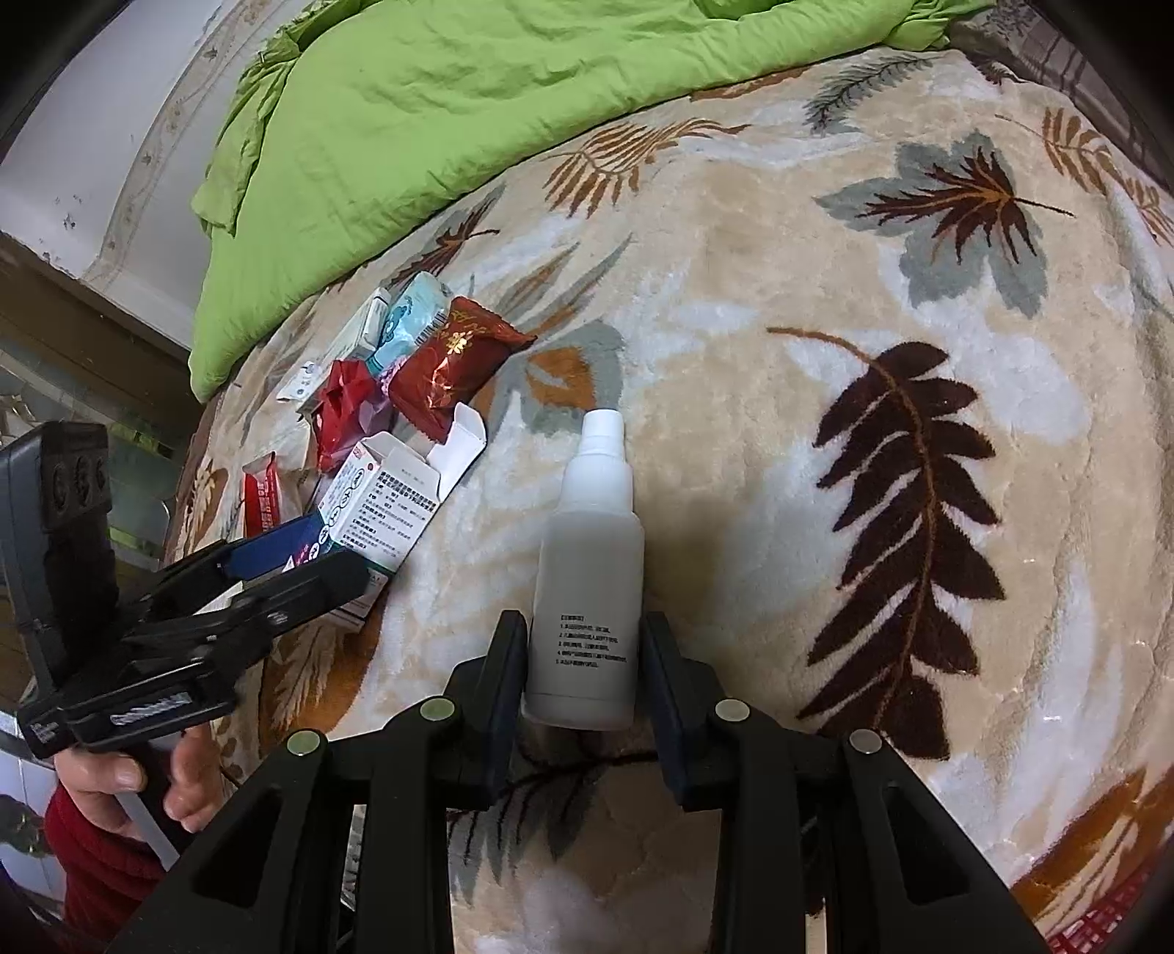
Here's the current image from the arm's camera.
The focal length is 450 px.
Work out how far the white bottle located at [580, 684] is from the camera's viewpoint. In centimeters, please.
10.2 cm

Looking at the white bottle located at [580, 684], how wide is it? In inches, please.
1.1 in

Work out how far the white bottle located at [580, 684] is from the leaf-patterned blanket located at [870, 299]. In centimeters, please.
15.8 cm

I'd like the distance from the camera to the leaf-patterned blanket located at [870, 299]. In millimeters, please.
124 mm

